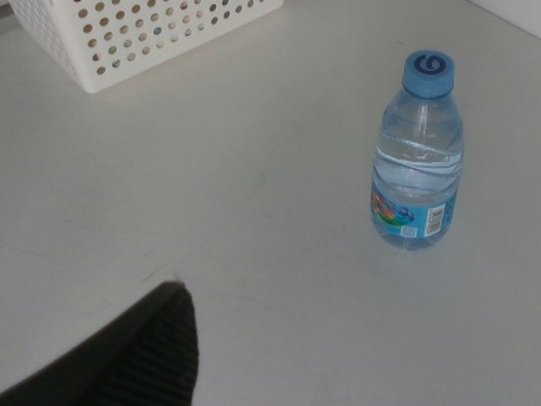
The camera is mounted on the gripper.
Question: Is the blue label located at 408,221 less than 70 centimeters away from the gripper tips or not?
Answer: yes

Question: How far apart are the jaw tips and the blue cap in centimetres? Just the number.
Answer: 26.9

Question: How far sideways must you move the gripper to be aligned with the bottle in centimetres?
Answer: 3.3 right

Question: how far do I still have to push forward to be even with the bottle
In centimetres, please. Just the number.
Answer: 28.2

